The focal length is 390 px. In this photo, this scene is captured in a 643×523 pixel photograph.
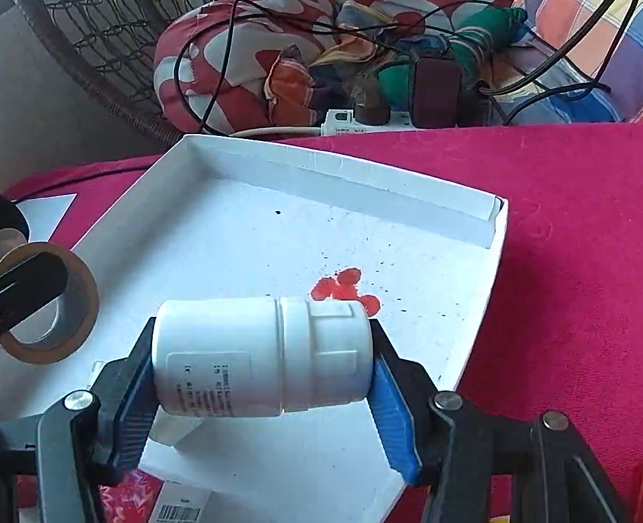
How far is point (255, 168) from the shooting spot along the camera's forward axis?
279mm

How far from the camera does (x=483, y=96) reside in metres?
0.326

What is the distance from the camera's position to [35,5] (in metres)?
0.267

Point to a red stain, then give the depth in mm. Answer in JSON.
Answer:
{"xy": [343, 287], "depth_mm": 223}

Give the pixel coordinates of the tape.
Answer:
[55, 302]

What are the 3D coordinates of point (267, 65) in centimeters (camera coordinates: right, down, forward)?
(-5.0, -19.4, 34.5)

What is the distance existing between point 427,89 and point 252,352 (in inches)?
10.79

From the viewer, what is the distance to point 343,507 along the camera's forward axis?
0.151 meters

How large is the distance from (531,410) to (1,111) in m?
0.668

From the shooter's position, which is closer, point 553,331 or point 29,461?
point 29,461

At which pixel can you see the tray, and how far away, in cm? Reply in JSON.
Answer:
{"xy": [431, 208], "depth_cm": 21.9}

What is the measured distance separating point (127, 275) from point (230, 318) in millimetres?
203

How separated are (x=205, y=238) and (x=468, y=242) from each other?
0.180 metres

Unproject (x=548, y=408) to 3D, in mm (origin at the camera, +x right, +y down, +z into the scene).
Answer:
(113, 73, 156)

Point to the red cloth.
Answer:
(612, 271)

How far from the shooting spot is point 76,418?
6.4cm

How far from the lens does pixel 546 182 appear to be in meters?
0.234

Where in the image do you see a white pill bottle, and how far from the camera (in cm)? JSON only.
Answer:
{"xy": [262, 356], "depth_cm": 9.6}

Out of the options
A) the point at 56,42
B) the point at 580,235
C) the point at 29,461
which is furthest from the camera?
the point at 56,42

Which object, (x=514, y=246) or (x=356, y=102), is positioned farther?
(x=356, y=102)

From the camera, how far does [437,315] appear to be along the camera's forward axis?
0.200 m

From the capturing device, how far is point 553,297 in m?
0.188
